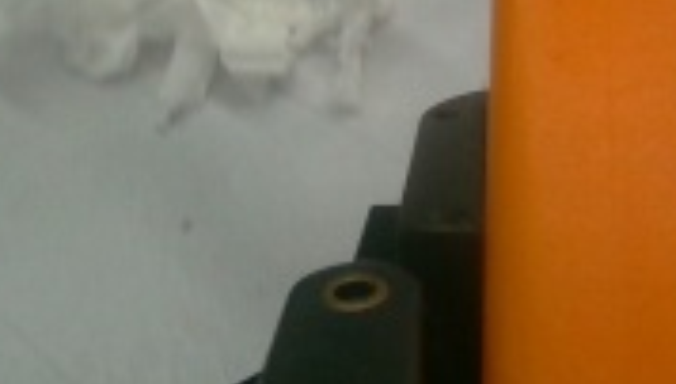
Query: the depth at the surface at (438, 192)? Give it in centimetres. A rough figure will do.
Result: roughly 9 cm
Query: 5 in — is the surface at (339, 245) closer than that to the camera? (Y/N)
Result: N
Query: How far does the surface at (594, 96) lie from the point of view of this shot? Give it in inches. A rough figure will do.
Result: roughly 3 in
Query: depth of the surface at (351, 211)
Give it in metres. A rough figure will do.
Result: roughly 0.22 m
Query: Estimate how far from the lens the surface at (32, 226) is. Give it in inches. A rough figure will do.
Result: roughly 10 in
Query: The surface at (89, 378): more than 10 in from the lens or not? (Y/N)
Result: N
